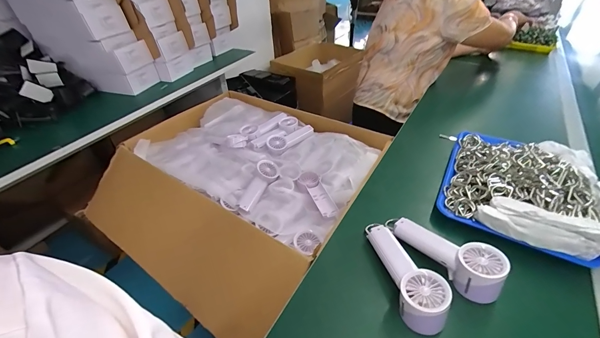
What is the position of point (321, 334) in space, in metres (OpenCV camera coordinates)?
(0.031, 0.244, 0.415)

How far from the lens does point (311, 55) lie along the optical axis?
195.6cm

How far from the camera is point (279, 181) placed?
75.3 cm

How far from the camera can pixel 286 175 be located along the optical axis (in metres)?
0.77

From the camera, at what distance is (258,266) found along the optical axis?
51.9 cm

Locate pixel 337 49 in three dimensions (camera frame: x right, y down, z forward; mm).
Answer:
(261, -832, 1962)

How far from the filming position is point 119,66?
38.19 inches

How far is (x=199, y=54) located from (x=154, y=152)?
55.3 centimetres

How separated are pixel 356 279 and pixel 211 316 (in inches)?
10.57

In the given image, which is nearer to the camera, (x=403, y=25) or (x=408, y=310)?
(x=408, y=310)

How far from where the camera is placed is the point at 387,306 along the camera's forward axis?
43.4 centimetres

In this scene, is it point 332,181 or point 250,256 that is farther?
point 332,181

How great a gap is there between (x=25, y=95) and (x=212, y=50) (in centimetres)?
67.0

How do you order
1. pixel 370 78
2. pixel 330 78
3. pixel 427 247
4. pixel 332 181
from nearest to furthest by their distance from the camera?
pixel 427 247 < pixel 332 181 < pixel 370 78 < pixel 330 78

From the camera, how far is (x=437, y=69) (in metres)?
1.01

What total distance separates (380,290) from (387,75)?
2.586 feet

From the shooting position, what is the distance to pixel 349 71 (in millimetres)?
1783

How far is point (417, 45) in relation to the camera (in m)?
0.94

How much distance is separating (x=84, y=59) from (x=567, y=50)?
208.4 cm

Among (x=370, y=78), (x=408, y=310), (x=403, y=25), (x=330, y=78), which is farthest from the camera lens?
(x=330, y=78)

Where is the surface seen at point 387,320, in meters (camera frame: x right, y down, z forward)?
(0.131, 0.226, 0.419)

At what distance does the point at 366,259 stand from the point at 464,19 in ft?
2.73
